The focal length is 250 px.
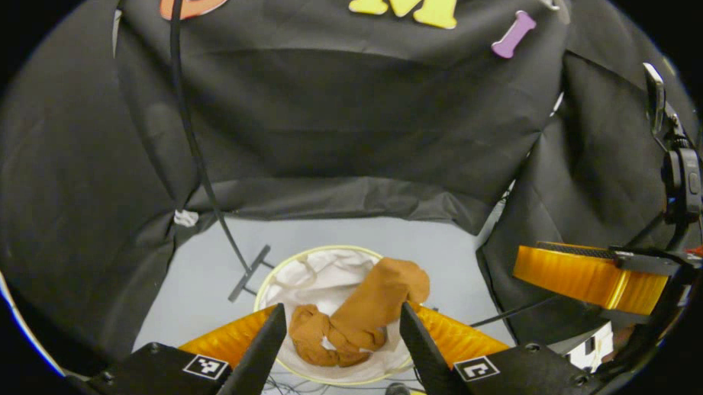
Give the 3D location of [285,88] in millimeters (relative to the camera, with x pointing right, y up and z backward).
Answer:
(-192, 368, -638)

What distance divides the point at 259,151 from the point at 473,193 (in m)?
0.942

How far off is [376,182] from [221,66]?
2.519 ft

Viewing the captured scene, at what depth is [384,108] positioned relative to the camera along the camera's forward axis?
2.370 ft

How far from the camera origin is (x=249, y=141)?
0.780 metres

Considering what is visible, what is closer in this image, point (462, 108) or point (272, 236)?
point (462, 108)

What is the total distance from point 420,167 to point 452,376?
36.84 inches

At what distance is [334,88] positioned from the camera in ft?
2.153

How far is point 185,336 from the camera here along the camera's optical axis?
67.8 cm

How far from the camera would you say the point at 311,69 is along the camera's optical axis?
59.7cm

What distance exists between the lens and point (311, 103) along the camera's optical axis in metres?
0.688

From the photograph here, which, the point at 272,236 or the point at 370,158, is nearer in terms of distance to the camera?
the point at 370,158

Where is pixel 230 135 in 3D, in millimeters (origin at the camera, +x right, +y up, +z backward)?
(-419, 249, -746)

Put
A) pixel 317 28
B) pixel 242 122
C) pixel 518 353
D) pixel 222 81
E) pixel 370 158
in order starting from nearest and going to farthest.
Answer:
pixel 518 353 → pixel 317 28 → pixel 222 81 → pixel 242 122 → pixel 370 158

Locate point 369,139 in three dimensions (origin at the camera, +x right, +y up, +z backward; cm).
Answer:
(6.1, 22.7, -82.0)

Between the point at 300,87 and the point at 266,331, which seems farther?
the point at 300,87

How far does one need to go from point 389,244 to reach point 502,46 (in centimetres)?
103.8

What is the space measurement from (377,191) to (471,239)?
597mm

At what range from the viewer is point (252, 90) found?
2.048ft

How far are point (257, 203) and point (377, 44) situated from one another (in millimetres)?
882

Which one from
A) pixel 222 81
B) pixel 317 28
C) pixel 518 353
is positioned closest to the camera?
pixel 518 353

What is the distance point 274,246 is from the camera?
103.7 centimetres

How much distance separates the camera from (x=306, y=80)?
2.048 ft
